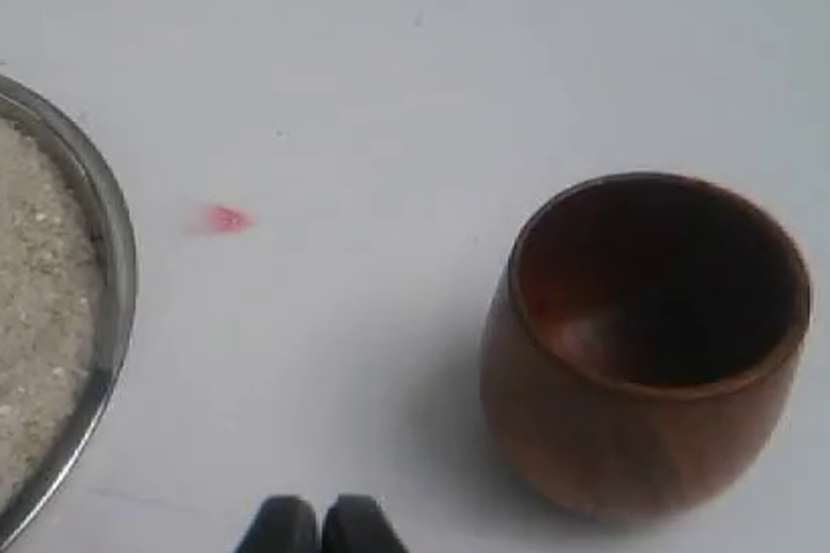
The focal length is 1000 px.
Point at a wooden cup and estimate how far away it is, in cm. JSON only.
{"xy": [650, 321], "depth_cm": 27.2}
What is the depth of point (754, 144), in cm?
34.8
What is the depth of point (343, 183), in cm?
35.6
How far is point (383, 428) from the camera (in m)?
0.301
